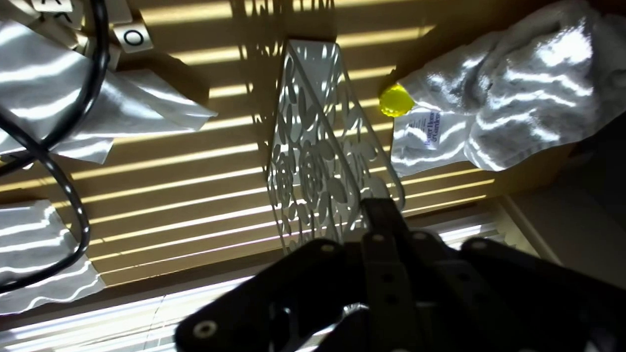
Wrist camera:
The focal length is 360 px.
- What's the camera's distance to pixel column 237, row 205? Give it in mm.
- 389 millimetres
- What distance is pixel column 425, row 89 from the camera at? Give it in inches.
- 12.3 inches
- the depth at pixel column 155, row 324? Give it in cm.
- 44.4 centimetres
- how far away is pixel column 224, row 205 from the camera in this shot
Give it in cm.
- 38.5 centimetres
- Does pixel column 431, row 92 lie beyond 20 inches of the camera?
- nope
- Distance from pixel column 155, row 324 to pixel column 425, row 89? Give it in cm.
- 40.8 centimetres
